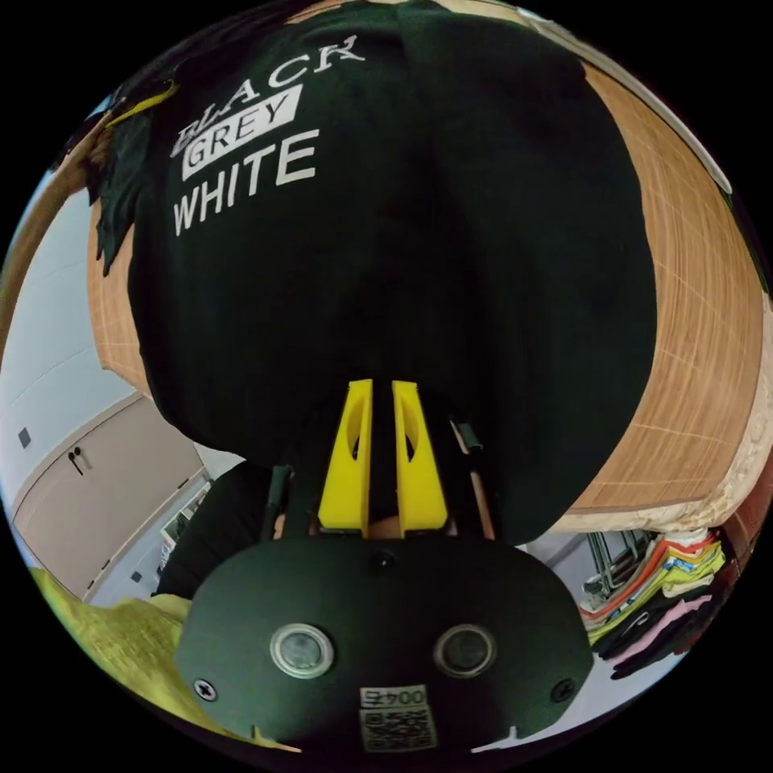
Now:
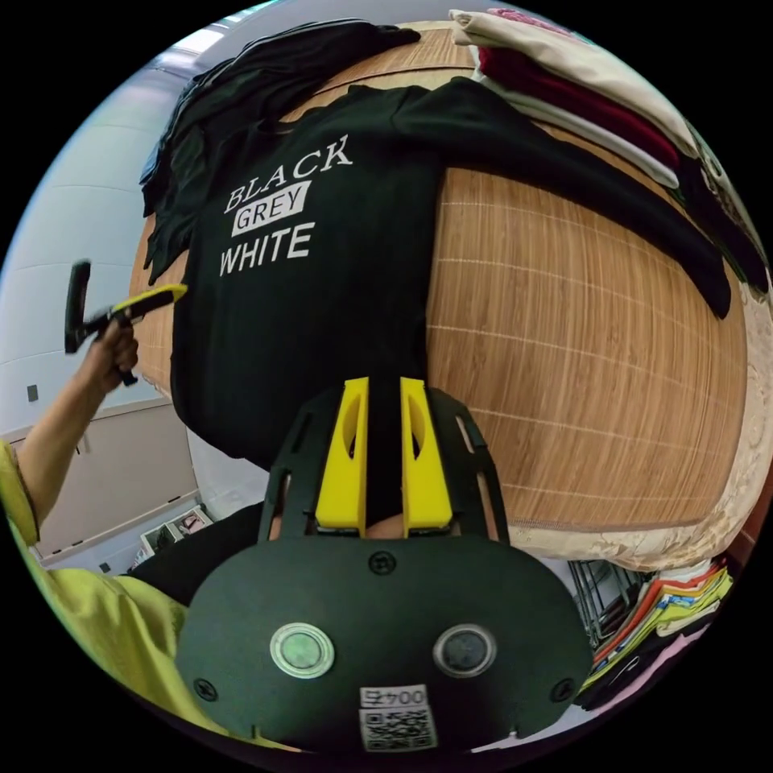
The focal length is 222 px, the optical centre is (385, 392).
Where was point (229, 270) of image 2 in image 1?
[187, 225]
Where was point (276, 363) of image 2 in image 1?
[282, 351]
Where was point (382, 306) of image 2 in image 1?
[460, 257]
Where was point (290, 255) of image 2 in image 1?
[280, 181]
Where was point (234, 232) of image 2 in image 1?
[186, 173]
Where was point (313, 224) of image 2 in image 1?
[316, 132]
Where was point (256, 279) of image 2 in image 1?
[228, 226]
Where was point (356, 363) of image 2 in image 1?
[420, 348]
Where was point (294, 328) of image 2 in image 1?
[303, 296]
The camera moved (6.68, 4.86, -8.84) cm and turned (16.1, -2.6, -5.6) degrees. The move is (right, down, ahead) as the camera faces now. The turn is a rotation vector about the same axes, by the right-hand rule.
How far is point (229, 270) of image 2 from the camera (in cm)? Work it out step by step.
In image 1: (187, 225)
Lens distortion: too large to triangulate
Depth by eye ≈ 30.0 cm
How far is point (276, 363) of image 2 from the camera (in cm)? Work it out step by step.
In image 1: (282, 351)
Lens distortion: too large to triangulate
Depth by eye ≈ 28.7 cm
